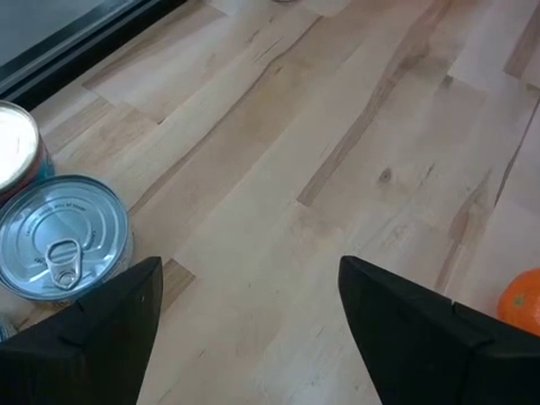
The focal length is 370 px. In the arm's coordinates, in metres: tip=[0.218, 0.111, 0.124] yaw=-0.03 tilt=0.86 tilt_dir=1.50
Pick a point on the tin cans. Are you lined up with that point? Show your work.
Tin cans: pixel (60, 235)
Spot straight below the gripper: (228, 343)
Error right in the image ~ -0.107 m
Error up in the image ~ 0.059 m
Image right, in the arm's axes = (cos(yaw), sin(yaw)) = (cos(-0.03), sin(-0.03)) = (1.000, -0.030)
Image up, in the arm's axes = (-sin(yaw), cos(yaw)) = (0.030, 1.000)
Move = error right * image right + error up * image up = -0.107 * (1.000, -0.030) + 0.059 * (0.030, 1.000) = (-0.105, 0.062) m
Target = tip + move = (0.218, 0.111) + (-0.105, 0.062) = (0.113, 0.173) m
Distance to move = sqrt((-0.105)**2 + 0.062**2) = 0.122 m
Lined up (within 0.02 m)? 0.122 >= 0.02, so no
